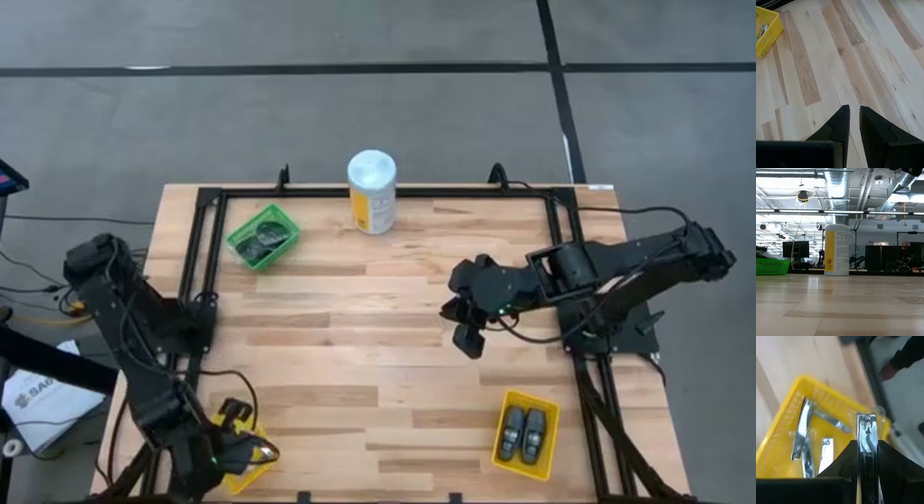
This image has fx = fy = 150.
range to the yellow bin at x=775, y=429 - 6 inches
distance from camera to the thin silver tube at x=866, y=431 - 4 inches
depth reading for the point at x=761, y=362 - 8 inches
